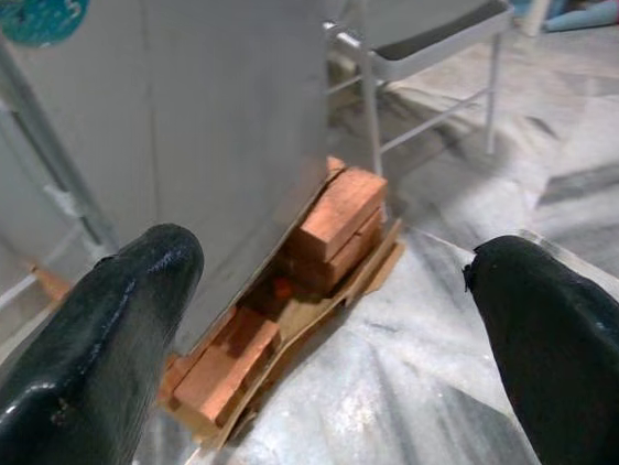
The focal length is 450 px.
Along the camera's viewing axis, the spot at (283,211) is 730 mm out.
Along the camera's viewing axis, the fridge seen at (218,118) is 489 mm out.
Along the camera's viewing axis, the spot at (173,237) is 92 mm out.
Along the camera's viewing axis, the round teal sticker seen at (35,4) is 283 mm out.
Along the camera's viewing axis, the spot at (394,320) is 890 mm out.
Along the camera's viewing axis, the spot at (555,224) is 1027 mm out.
